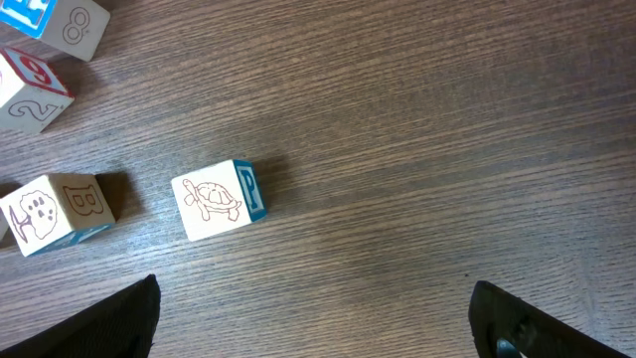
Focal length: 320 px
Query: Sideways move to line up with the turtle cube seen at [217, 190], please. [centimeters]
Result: The side offset from the fingertips to the turtle cube seen at [217, 190] works out to 4.3 centimetres to the left.
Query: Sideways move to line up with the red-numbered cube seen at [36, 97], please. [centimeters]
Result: The side offset from the fingertips to the red-numbered cube seen at [36, 97] works out to 14.2 centimetres to the left.
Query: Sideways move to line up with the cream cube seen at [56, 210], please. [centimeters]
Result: The side offset from the fingertips to the cream cube seen at [56, 210] works out to 12.2 centimetres to the left.
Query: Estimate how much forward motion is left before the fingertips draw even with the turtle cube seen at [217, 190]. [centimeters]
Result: Along the gripper's pointing direction, the turtle cube seen at [217, 190] lies ahead of the fingertips by 5.4 centimetres.
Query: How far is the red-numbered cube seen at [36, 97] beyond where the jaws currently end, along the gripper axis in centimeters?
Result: Along the tool axis, the red-numbered cube seen at [36, 97] sits beyond the tool tip by 9.2 centimetres.
